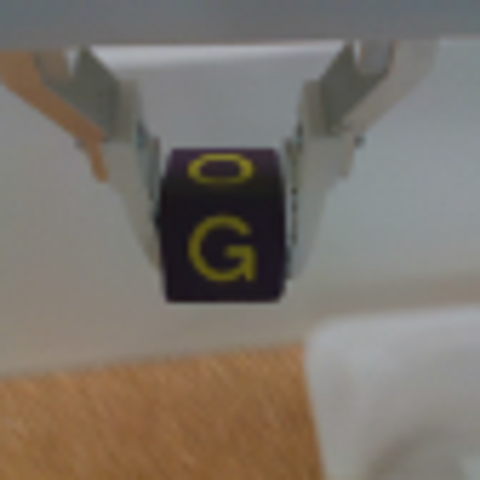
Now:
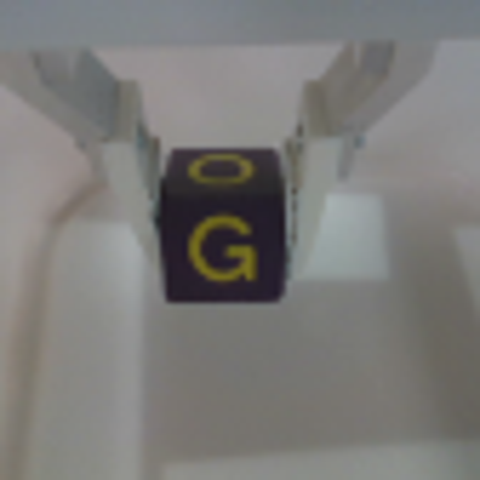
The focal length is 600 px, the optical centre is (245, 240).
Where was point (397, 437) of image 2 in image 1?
out of view
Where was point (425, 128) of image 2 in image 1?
out of view
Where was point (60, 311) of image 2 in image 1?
out of view
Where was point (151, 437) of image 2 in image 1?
out of view
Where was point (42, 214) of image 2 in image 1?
out of view
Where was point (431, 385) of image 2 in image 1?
out of view
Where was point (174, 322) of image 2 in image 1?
out of view
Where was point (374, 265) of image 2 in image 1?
out of view
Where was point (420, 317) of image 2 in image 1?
out of view
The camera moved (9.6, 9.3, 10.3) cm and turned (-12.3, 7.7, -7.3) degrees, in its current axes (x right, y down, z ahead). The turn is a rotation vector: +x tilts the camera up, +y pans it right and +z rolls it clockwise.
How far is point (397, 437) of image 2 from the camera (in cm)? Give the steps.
In image 1: out of view, so can't triangulate
Estimated depth ~ 24.3 cm
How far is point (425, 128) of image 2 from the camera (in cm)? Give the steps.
In image 1: out of view, so can't triangulate
Estimated depth ~ 29.9 cm
